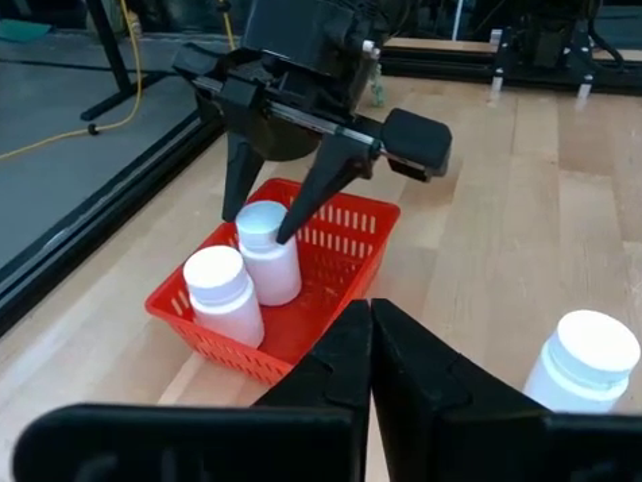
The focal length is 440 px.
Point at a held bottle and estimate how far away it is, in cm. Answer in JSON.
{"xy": [269, 250], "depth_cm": 28.8}
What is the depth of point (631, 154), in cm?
45.2
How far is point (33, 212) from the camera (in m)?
1.884
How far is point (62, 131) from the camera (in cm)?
245.2
